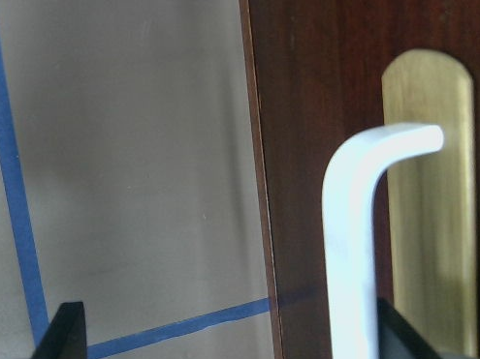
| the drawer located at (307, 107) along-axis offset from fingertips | 7cm. |
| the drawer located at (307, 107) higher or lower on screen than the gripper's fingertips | Higher. |
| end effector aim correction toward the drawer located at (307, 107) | Right 5cm, up 7cm. |
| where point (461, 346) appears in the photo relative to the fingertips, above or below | Below. |
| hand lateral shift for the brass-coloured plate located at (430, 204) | Right 7cm. |
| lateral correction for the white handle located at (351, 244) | Right. |
